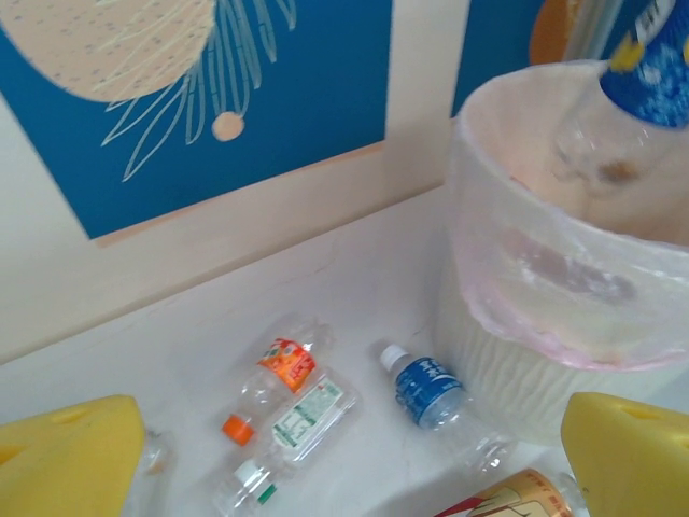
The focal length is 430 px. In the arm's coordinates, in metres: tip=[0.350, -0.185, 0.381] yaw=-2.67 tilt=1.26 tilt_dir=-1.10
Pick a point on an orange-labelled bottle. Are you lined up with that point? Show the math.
Orange-labelled bottle: at (282, 366)
Spot straight below the gripper: below the picture
Offset right in the picture ≈ -0.074 m
Offset up in the picture ≈ 0.203 m
Picture right, in the arm's axes = (cos(yaw), sin(yaw)) = (cos(-2.67), sin(-2.67)) = (-0.891, -0.454)
Picture up, in the arm's axes = (-sin(yaw), cos(yaw)) = (0.454, -0.891)
Move = offset right * picture right + offset up * picture up = -0.074 * (-0.891, -0.454) + 0.203 * (0.454, -0.891) = (0.158, -0.147) m
Target = tip + move = (0.350, -0.185) + (0.158, -0.147) = (0.508, -0.332) m
Length of the move = sqrt(0.158^2 + (-0.147)^2) = 0.216 m
Lined up (within 0.02 m)? 0.216 >= 0.02, so no
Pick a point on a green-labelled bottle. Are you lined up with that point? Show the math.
Green-labelled bottle: at (307, 415)
Spot straight below the gripper: below the picture
Offset right in the picture ≈ -0.045 m
Offset up in the picture ≈ 0.150 m
Picture right, in the arm's axes = (cos(yaw), sin(yaw)) = (cos(-2.67), sin(-2.67)) = (-0.891, -0.454)
Picture up, in the arm's axes = (-sin(yaw), cos(yaw)) = (0.454, -0.891)
Move = offset right * picture right + offset up * picture up = -0.045 * (-0.891, -0.454) + 0.150 * (0.454, -0.891) = (0.108, -0.113) m
Target = tip + move = (0.350, -0.185) + (0.108, -0.113) = (0.458, -0.298) m
Length of the move = sqrt(0.108^2 + (-0.113)^2) = 0.156 m
Lined up (within 0.02 m)? 0.156 >= 0.02, so no
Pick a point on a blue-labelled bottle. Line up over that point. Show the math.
Blue-labelled bottle: at (432, 390)
Spot straight below the gripper: below the picture
Offset right in the picture ≈ 0.079 m
Offset up in the picture ≈ 0.173 m
Picture right, in the arm's axes = (cos(yaw), sin(yaw)) = (cos(-2.67), sin(-2.67)) = (-0.891, -0.454)
Picture up, in the arm's axes = (-sin(yaw), cos(yaw)) = (0.454, -0.891)
Move = offset right * picture right + offset up * picture up = 0.079 * (-0.891, -0.454) + 0.173 * (0.454, -0.891) = (0.008, -0.190) m
Target = tip + move = (0.350, -0.185) + (0.008, -0.190) = (0.358, -0.375) m
Length of the move = sqrt(0.008^2 + (-0.190)^2) = 0.190 m
Lined up before moving (within 0.02 m)? 0.190 >= 0.02, so no
